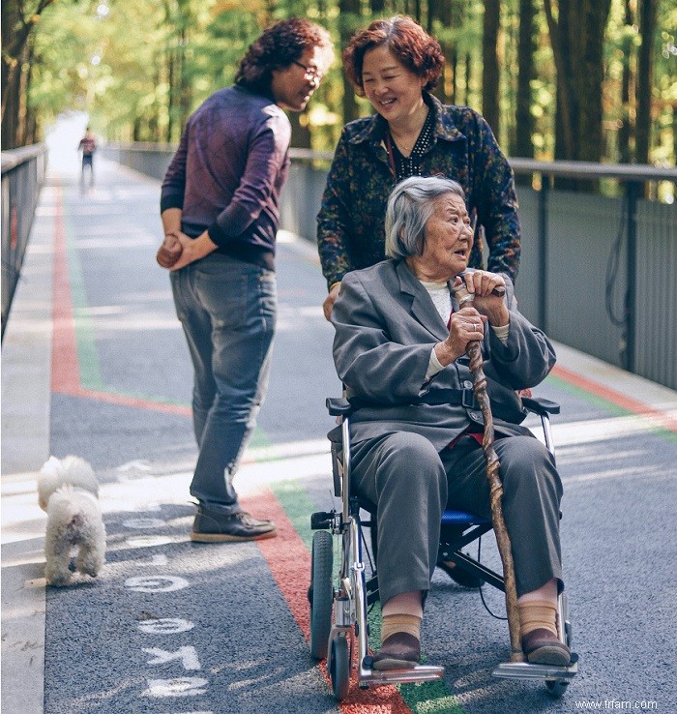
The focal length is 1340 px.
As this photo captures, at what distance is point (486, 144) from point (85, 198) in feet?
107

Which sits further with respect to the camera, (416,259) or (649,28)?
(649,28)

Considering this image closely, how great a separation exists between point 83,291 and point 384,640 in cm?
1143

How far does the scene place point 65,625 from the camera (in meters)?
4.50

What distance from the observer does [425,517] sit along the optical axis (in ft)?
12.1

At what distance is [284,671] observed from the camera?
4.09 metres

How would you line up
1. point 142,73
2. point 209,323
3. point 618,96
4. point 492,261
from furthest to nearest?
point 142,73
point 618,96
point 209,323
point 492,261

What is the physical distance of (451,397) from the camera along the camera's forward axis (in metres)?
4.12

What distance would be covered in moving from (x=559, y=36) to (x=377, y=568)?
12912mm

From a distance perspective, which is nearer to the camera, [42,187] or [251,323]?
[251,323]

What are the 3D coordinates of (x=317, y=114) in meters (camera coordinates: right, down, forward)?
(-0.49, -5.75, 31.78)

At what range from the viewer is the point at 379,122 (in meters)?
4.79

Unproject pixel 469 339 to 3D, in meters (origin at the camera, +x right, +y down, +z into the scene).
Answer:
(0.38, -0.05, 3.86)

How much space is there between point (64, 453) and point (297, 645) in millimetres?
3078

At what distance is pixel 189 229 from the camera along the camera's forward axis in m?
5.47

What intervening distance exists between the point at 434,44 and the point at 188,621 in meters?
2.17

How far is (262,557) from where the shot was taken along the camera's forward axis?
5.30m

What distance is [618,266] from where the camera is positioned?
30.8 feet

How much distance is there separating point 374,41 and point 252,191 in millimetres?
923

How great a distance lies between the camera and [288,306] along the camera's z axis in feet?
43.5

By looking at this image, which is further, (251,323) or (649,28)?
(649,28)

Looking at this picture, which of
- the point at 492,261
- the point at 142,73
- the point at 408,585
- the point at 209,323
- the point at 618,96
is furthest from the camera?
the point at 142,73

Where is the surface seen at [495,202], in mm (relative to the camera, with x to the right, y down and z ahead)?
(561, -551, 4777)
